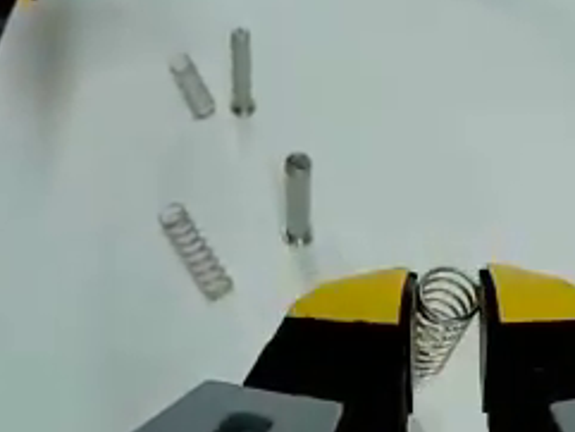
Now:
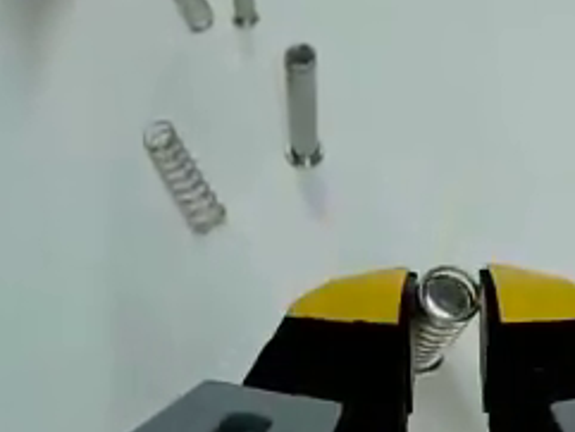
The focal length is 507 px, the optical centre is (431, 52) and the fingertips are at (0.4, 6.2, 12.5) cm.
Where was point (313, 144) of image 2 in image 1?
[305, 227]
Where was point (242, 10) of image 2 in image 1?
[240, 99]
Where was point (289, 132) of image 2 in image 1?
[285, 216]
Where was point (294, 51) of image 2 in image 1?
[293, 158]
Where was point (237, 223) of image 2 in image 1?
[241, 291]
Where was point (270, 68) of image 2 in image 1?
[268, 159]
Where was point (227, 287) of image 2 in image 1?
[235, 346]
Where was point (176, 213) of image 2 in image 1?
[189, 282]
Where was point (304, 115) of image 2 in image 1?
[299, 206]
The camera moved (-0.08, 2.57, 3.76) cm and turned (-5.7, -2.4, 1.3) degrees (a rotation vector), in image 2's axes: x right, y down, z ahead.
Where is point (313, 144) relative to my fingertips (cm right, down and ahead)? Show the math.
Same point in image 1: (305, 227)
Lens distortion: too large to triangulate
Depth ≈ 20.2 cm
Right of the camera ≈ -4.9 cm
Down from the camera ≈ 3.8 cm
Offset = (right, down, depth) − fingertips = (-4.9, 3.8, 20.2) − (0.4, 6.2, 12.5) = (-5.3, -2.4, 7.7) cm
Is that point where the fingertips would close? no
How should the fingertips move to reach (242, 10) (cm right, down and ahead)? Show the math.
Same point in image 1: (240, 99)
Lens distortion: too large to triangulate
Depth ≈ 26.3 cm
Right of the camera ≈ -10.4 cm
Down from the camera ≈ -2.3 cm
Offset = (right, down, depth) − fingertips = (-10.4, -2.3, 26.3) − (0.4, 6.2, 12.5) = (-10.8, -8.5, 13.8) cm
Is that point where the fingertips would close? no
